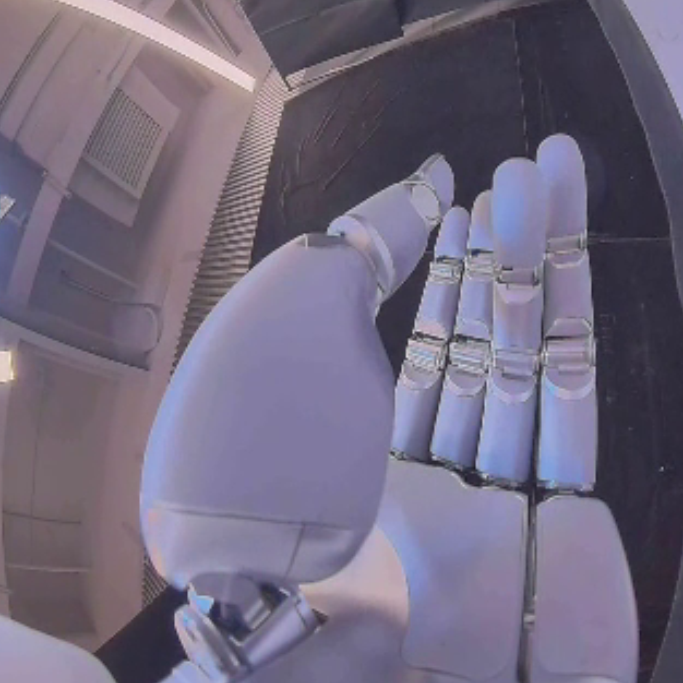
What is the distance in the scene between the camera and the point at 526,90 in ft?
2.083

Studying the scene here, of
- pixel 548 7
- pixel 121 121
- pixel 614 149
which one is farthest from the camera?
pixel 121 121

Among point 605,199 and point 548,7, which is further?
point 548,7

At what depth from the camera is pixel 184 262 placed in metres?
1.491

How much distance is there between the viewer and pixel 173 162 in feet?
5.963

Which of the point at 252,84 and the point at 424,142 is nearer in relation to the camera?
the point at 424,142

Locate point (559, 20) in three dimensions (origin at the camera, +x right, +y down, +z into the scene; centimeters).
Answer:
(73.7, -85.8, 57.7)

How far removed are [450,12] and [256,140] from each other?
1.098 metres

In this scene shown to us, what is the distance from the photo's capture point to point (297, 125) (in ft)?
4.007

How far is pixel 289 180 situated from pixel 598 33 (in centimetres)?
125.6

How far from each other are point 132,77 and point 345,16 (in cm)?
159.7

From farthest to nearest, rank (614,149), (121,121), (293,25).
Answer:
1. (121,121)
2. (293,25)
3. (614,149)

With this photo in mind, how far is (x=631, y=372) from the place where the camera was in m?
0.441

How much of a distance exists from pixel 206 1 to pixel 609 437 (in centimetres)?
336.1

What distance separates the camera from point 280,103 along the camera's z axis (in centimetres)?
138.7

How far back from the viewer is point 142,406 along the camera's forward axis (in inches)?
55.10

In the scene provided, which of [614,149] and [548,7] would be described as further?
[548,7]

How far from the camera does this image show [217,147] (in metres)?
1.673

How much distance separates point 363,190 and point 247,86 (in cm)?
139.1

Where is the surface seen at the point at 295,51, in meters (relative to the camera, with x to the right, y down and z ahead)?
(-0.251, -1.102, 1.137)

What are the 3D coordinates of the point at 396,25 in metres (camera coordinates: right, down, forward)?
(0.208, -1.054, 0.930)

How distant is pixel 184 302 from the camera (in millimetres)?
1399

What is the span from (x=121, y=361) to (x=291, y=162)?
1.343 m
